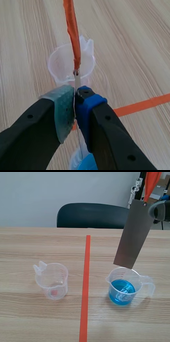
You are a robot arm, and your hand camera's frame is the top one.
1. Check whether the distance from the camera to the spot at pixel (2, 50) is below 30 centimetres. Return a boolean.
false
2. Which sits further from the lens, the spot at pixel (98, 28) or the spot at pixel (147, 143)?
the spot at pixel (98, 28)
3. Along the viewing direction, how far away is the spot at pixel (18, 133) (centimetres)?
about 7.7 centimetres
4. Depth-wise, which is further back, the spot at pixel (149, 121) or the spot at pixel (1, 5)?
the spot at pixel (1, 5)
5. Straight-line distance, the spot at pixel (149, 121) to the spot at pixel (2, 50) (centimetres)?
about 41.5 centimetres
6. What depth would a depth sensor at the camera report for the spot at pixel (60, 26) (centimetres)?
about 58.7 centimetres
